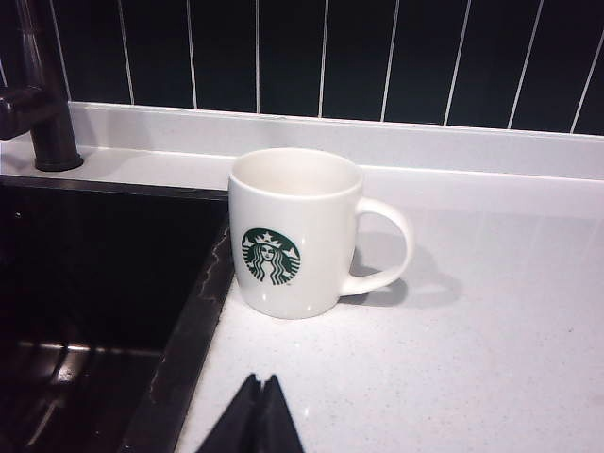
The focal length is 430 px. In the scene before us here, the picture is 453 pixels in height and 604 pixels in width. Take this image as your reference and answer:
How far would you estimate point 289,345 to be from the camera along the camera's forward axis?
0.863 feet

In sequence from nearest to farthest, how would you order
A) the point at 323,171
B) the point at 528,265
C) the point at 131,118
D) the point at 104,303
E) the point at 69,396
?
1. the point at 323,171
2. the point at 528,265
3. the point at 69,396
4. the point at 104,303
5. the point at 131,118

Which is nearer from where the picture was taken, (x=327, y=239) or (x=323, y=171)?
(x=327, y=239)

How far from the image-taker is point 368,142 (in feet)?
1.740

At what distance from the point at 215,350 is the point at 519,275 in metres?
0.244

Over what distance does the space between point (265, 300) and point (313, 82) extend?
320 millimetres

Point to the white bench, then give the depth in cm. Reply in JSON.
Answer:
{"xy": [491, 322], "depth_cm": 29.2}

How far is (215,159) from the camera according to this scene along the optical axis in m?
0.542

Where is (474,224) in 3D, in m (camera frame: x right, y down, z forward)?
(0.164, -0.001, 0.422)

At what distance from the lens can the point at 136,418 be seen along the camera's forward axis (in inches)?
8.21

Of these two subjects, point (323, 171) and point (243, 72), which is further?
point (243, 72)

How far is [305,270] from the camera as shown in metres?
0.261

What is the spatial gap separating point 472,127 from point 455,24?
0.121 m

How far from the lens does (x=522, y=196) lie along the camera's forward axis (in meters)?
0.489

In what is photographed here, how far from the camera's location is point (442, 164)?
0.540 m

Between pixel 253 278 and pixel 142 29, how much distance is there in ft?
1.214

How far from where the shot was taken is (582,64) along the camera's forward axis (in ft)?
1.593

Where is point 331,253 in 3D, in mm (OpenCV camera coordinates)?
(15, 17, 263)
